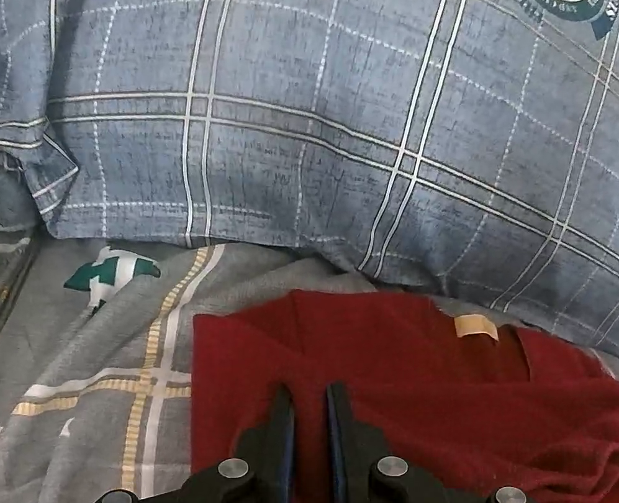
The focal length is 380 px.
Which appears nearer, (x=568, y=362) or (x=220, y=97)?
(x=220, y=97)

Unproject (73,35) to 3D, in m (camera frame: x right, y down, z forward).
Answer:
(-0.174, -0.168, 0.216)

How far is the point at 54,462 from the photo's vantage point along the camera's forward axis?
0.461 feet

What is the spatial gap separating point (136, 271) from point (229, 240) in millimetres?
79

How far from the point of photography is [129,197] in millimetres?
280

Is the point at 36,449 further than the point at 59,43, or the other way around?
the point at 59,43

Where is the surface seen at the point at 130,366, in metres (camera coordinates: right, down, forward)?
(-0.102, 0.064, 0.197)

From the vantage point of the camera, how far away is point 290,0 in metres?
0.22

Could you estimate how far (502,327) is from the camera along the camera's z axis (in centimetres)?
31.7

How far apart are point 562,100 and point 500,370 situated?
227mm

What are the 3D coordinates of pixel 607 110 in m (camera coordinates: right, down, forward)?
(0.260, -0.132, 0.248)

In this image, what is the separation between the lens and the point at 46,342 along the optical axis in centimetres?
20.5

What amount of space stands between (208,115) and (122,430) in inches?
7.96

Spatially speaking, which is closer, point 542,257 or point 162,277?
point 162,277

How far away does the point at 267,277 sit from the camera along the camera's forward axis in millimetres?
272

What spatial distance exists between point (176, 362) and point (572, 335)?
40.0cm

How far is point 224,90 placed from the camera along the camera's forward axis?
240 millimetres

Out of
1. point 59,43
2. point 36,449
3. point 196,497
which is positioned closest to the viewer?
point 196,497

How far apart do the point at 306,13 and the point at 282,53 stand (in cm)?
3.3

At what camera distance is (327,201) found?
277mm

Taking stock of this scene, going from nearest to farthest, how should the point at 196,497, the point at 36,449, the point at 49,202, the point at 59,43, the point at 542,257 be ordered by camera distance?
the point at 196,497
the point at 36,449
the point at 59,43
the point at 49,202
the point at 542,257

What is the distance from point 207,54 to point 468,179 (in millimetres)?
207

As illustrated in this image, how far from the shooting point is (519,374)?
0.27m
